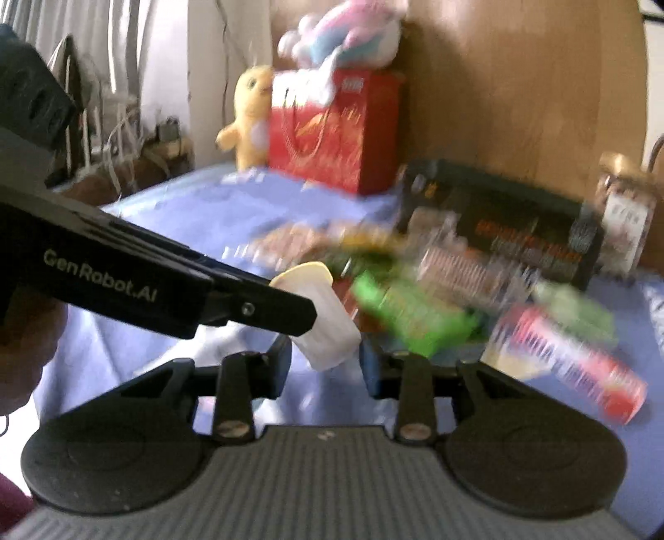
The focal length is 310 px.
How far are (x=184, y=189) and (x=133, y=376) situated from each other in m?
0.403

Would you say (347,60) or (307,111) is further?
(307,111)

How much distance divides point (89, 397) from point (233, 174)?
473 mm

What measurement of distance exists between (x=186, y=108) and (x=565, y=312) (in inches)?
32.15

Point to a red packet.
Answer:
[581, 366]

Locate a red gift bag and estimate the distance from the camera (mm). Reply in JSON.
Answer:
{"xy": [332, 129], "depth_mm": 437}

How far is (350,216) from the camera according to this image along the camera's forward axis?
371 mm

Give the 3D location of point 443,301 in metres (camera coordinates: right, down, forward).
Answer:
(0.081, 0.024, 0.197)

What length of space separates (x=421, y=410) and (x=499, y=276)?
0.158 meters

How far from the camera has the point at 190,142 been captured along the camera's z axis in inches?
26.75

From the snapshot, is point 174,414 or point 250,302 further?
point 250,302

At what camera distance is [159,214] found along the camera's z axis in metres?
0.400

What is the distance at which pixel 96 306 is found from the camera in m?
0.057

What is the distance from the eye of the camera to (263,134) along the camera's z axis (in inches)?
21.38

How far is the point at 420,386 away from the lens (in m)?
0.074

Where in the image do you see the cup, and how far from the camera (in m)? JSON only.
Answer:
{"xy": [328, 328], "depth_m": 0.133}

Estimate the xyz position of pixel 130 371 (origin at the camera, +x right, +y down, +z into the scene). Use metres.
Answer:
(-0.125, 0.069, 0.164)

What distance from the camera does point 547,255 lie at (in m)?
0.211

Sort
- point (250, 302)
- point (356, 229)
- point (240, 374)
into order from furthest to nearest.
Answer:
1. point (356, 229)
2. point (250, 302)
3. point (240, 374)

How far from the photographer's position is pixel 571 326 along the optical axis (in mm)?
151
